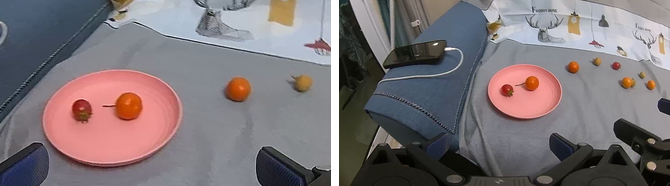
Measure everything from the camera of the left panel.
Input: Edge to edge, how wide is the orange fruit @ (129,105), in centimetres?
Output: 4.0 cm.
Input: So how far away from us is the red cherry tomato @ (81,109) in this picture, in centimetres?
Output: 45.8 cm.
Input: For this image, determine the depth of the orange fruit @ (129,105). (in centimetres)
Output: 45.6 cm.
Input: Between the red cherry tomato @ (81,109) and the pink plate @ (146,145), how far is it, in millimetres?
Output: 111 mm.
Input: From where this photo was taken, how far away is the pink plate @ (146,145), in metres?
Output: 0.426 m.
